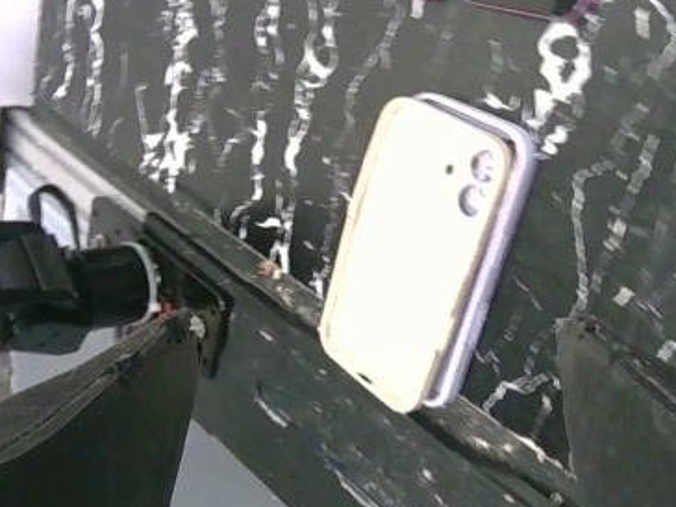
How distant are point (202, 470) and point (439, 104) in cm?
35.3

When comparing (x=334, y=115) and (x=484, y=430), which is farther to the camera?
(x=334, y=115)

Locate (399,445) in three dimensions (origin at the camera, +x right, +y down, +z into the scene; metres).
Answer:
(0.036, 0.110, 0.418)

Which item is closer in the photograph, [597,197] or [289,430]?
[597,197]

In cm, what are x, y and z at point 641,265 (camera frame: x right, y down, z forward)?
(12.8, 0.5, 29.7)

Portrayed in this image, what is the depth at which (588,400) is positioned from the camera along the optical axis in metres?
0.122

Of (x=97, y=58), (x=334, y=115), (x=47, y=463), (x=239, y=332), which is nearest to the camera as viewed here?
(x=47, y=463)

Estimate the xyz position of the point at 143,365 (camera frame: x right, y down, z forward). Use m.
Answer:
(-0.031, 0.018, 0.118)

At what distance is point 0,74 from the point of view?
29.07 inches

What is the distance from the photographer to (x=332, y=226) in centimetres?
43.2

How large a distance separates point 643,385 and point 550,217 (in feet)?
0.778

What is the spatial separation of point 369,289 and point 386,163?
0.069 m

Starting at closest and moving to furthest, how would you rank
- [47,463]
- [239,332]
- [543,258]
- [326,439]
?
[47,463] → [543,258] → [326,439] → [239,332]

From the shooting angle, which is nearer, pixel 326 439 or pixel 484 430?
pixel 484 430

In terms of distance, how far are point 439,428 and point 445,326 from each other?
71mm

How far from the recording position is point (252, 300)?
19.85 inches

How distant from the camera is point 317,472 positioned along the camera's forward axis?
466mm

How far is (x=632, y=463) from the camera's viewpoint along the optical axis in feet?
0.331

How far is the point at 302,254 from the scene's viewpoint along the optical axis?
45.3cm

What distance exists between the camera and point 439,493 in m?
0.399

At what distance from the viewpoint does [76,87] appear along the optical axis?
647 mm

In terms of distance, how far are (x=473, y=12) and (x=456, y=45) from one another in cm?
1.8

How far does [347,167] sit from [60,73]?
37.6cm
